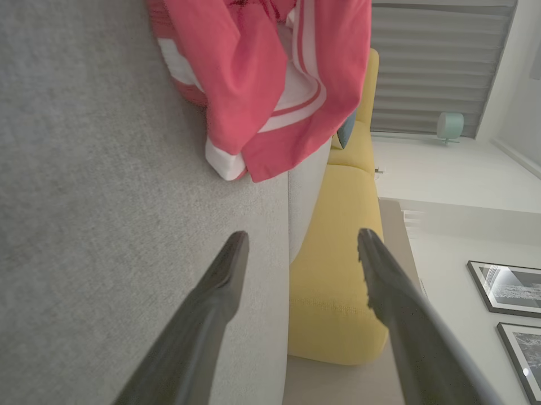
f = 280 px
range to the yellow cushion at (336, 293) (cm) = 81.6
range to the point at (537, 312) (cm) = 129.3
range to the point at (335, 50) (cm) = 14.7
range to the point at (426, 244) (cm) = 190.7
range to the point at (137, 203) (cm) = 13.7
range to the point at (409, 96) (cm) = 330.6
